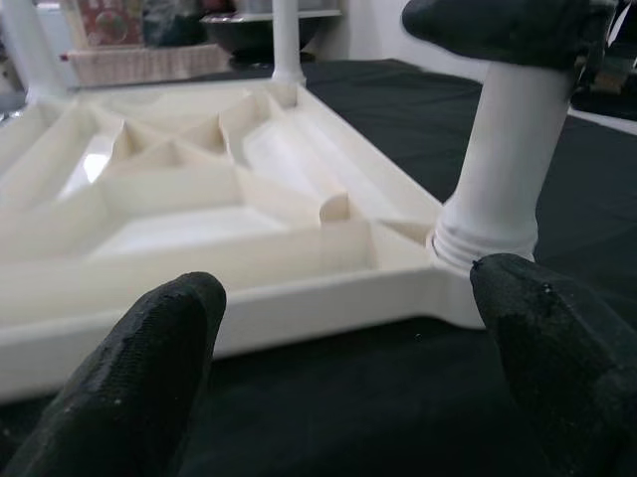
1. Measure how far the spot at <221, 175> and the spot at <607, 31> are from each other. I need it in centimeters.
About 25.4 cm, straight-line.
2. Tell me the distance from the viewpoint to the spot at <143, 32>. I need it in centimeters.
113.7 cm, roughly.
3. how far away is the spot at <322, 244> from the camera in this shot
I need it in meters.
Roughly 0.224 m.
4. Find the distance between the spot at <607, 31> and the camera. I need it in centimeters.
Looks like 13.3 cm.
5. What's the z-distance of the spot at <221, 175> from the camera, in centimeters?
31.8 cm from the camera.
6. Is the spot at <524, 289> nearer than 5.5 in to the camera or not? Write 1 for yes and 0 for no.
1
